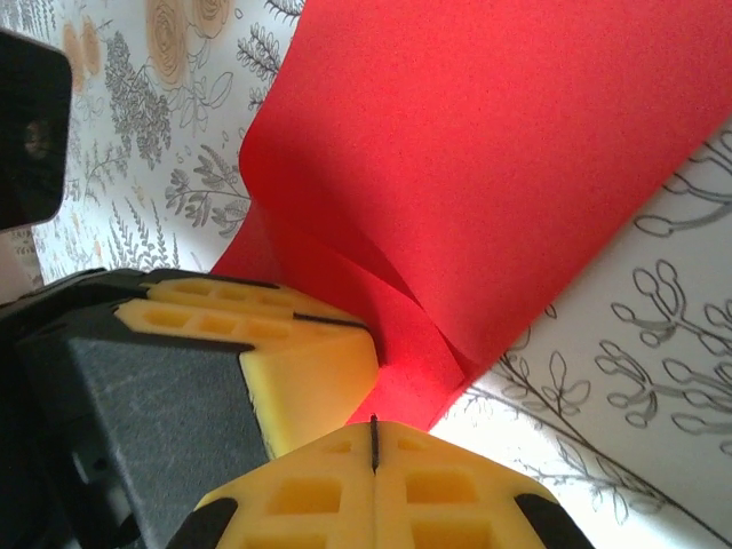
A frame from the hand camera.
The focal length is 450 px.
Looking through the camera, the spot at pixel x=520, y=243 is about 3.4 inches away.
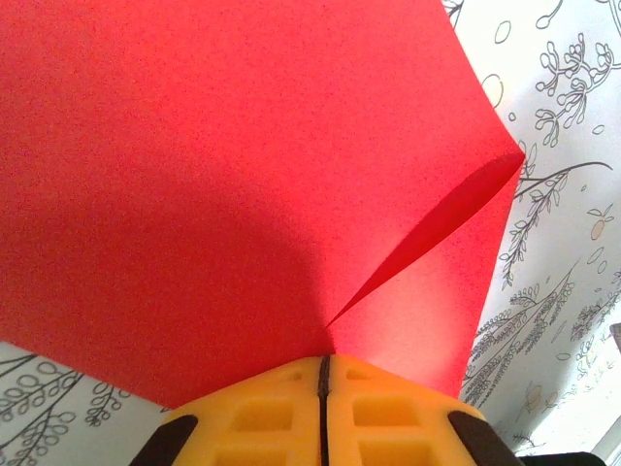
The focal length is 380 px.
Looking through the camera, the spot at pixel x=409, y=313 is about 4.0 inches away.
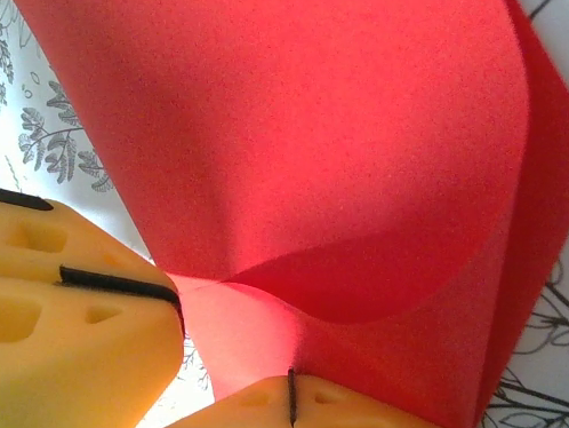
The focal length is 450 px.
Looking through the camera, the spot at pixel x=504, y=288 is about 2.2 inches away.
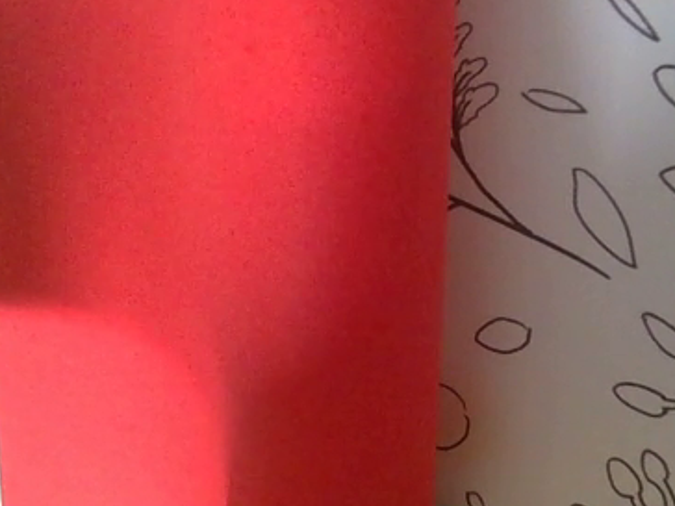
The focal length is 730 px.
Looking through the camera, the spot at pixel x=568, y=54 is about 3.0 inches away.
